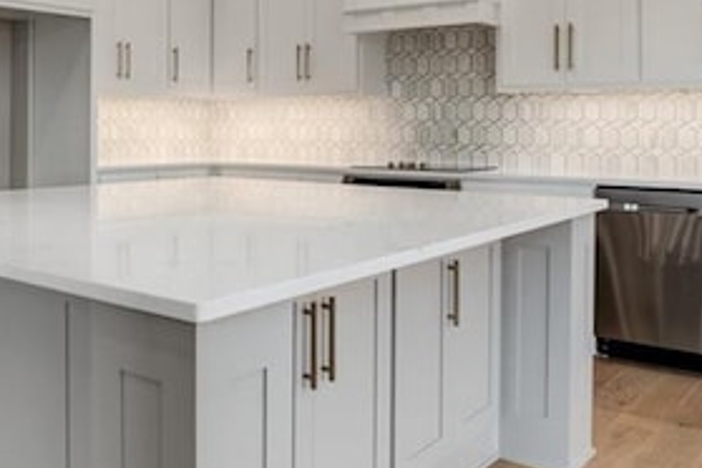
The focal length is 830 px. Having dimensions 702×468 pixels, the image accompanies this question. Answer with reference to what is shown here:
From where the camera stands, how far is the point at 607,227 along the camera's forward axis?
4.31 m

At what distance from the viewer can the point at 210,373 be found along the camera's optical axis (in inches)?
53.4

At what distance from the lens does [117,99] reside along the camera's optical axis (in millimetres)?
5502

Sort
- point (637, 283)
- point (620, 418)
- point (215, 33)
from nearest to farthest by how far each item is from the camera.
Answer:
1. point (620, 418)
2. point (637, 283)
3. point (215, 33)

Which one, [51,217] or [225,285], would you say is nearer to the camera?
[225,285]

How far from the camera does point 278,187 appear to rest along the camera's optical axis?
3.15 m

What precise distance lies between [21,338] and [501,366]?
5.40 ft

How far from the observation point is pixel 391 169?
4960 millimetres

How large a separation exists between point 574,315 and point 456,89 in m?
2.57

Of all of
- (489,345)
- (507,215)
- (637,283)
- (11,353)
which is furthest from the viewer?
(637,283)

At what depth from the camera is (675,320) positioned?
13.8ft

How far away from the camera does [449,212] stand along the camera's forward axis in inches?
95.7

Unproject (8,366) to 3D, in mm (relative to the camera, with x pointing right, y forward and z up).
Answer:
(-829, 1964, -321)

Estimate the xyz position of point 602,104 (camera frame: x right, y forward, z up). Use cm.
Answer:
(134, 473, 72)

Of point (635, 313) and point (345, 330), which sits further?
point (635, 313)

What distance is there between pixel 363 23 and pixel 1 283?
3476mm

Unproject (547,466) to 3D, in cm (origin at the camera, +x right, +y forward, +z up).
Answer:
(61, 294, -73)

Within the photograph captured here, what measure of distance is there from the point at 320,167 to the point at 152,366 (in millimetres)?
3980

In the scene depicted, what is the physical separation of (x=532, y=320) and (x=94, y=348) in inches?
70.2

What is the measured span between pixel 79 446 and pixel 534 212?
54.9 inches

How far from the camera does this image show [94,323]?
1459 mm

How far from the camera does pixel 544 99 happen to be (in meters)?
4.89

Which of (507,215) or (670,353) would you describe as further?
(670,353)
